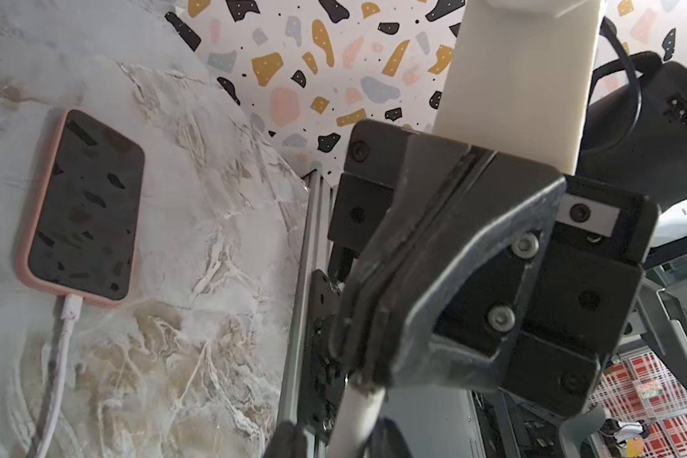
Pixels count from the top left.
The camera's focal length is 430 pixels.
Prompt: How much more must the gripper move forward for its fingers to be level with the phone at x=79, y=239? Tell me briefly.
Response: Around 19.7 cm forward.

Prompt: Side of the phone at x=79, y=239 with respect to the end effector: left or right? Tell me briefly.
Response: Confirmed: left.

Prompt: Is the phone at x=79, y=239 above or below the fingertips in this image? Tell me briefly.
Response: In the image, the phone at x=79, y=239 is above the fingertips.

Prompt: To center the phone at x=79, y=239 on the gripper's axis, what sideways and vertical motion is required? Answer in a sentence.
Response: Move the gripper 18.5 cm left and 7.2 cm down.

